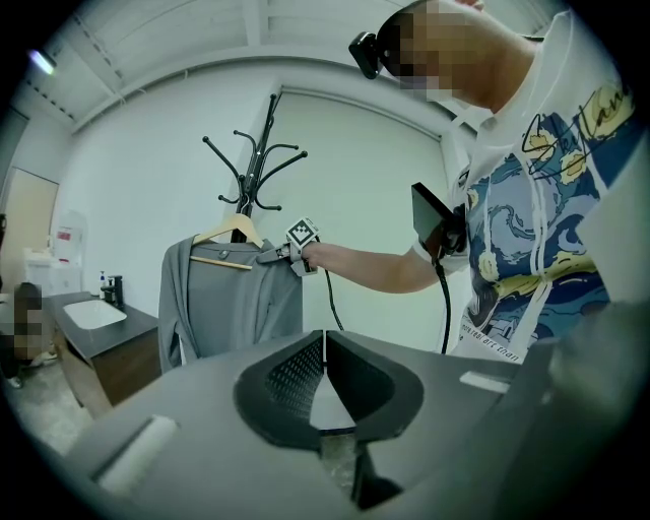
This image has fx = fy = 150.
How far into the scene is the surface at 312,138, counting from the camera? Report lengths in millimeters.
roughly 848 millimeters
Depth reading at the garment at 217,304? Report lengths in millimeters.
roughly 376 millimeters
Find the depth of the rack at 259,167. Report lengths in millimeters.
roughly 458 millimeters
